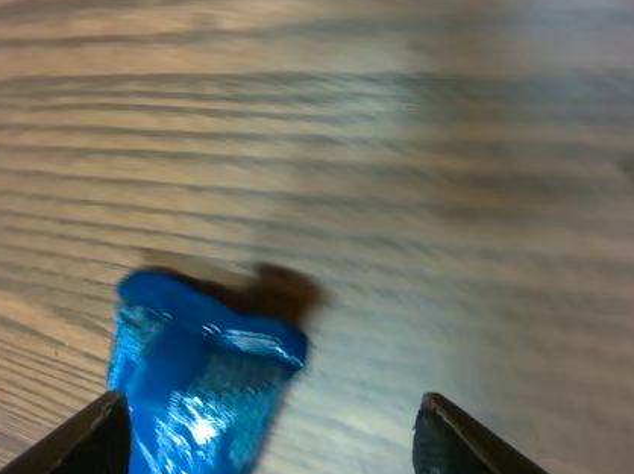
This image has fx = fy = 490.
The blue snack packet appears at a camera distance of 13.5 centimetres.
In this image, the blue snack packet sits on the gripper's left.
